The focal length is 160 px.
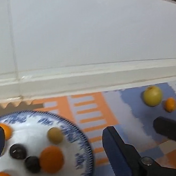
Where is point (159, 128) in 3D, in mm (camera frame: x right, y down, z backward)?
(72, 39, -148)

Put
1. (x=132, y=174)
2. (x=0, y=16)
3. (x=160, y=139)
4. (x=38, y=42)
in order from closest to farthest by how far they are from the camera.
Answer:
(x=132, y=174) < (x=0, y=16) < (x=160, y=139) < (x=38, y=42)

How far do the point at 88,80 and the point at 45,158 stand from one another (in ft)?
0.790

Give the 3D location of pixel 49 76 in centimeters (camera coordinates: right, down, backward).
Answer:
(-8.9, -2.6, -37.6)

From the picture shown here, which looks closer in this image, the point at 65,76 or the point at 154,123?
the point at 154,123

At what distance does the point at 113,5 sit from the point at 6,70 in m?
0.287

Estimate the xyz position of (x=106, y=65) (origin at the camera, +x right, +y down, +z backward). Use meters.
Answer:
(0.048, -0.058, -0.424)

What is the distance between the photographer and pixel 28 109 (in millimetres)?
330

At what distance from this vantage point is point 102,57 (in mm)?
407

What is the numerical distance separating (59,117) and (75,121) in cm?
3.4

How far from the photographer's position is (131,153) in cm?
8.5

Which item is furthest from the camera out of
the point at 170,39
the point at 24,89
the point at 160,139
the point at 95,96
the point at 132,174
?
the point at 170,39

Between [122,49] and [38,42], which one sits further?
[122,49]

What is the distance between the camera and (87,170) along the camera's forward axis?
22.6 centimetres

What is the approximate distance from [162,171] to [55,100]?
0.316 metres

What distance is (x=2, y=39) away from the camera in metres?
0.291

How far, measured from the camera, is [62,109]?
0.347 metres

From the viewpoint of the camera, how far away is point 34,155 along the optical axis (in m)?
0.243

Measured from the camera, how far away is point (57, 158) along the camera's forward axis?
21.6 centimetres

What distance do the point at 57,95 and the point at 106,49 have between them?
0.165m

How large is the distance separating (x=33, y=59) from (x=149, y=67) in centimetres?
33.6

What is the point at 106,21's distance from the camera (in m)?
0.355

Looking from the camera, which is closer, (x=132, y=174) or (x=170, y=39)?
(x=132, y=174)
